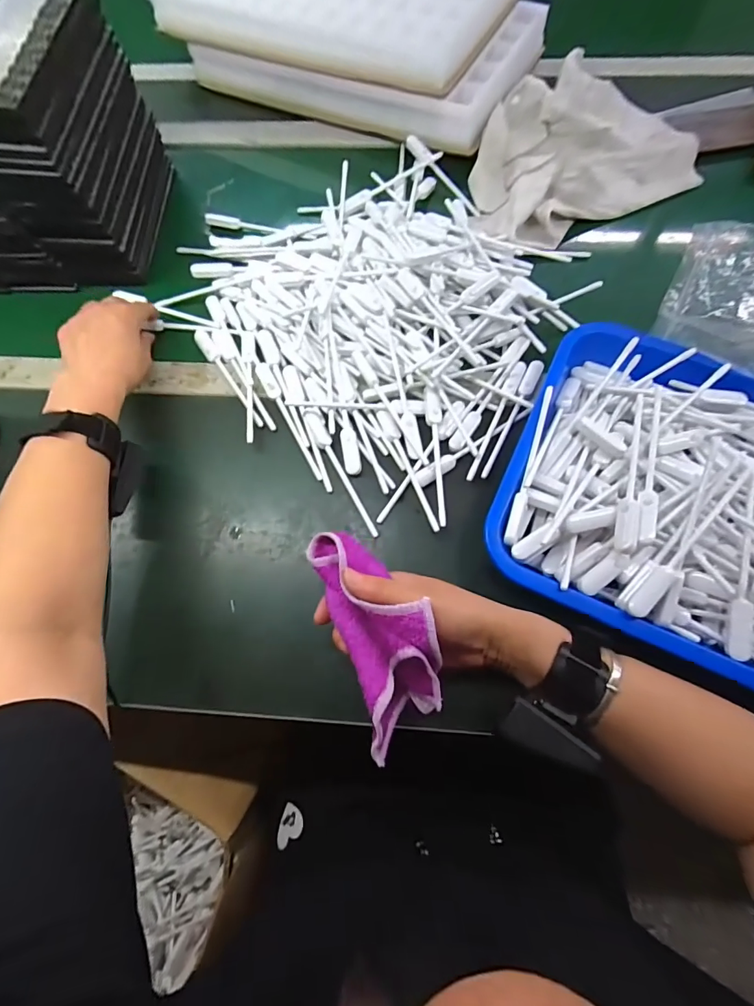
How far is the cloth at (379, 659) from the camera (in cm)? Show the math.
Edges: (313, 537), (385, 761)
True span ≈ 17.8 cm
Span in pixels = √((385 − 313)² + (761 − 537)²) = 235 px
Focal length ≈ 440 px
Depth = focal length × true span ÷ span in pixels = 440 × 17.8 ÷ 235 = 33.3 cm
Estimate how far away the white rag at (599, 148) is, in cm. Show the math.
Edges: (480, 226), (693, 135)
True span ≈ 29.2 cm
Span in pixels = √((693 − 480)² + (226 − 135)²) = 232 px
Depth = focal length × true span ÷ span in pixels = 440 × 29.2 ÷ 232 = 55.4 cm
